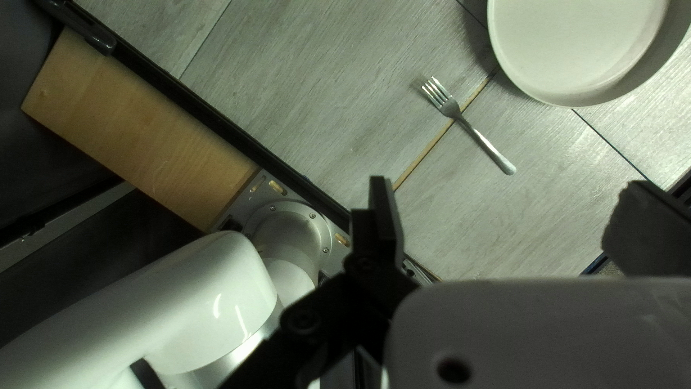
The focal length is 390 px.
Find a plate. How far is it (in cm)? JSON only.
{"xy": [572, 49], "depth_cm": 49.4}
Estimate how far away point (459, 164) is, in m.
0.54
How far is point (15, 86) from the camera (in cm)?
47.7
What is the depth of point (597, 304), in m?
0.07
